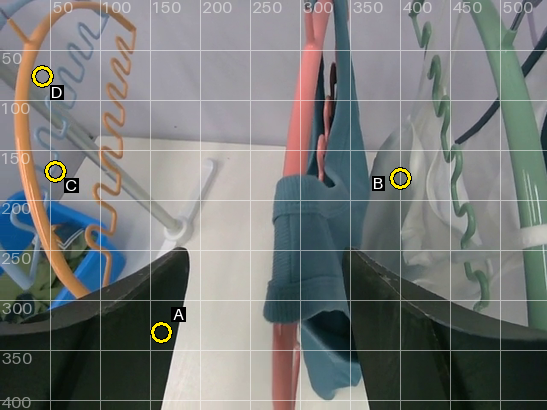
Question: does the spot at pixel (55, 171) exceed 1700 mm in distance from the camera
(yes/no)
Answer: No

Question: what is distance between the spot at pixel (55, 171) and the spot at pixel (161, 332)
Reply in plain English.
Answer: The estimated distance from the spot at pixel (161, 332) to the spot at pixel (55, 171) is 965 mm.

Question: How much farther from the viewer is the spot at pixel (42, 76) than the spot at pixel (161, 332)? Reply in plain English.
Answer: With the spot at pixel (161, 332) set to zero depth, the spot at pixel (42, 76) sits at 696 mm.

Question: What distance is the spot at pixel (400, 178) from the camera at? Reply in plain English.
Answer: The distance between the lens and the spot at pixel (400, 178) is 353 mm.

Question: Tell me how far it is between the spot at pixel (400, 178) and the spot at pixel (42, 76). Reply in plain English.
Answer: The segment joining the spot at pixel (400, 178) and the spot at pixel (42, 76) has a length of 882 mm.

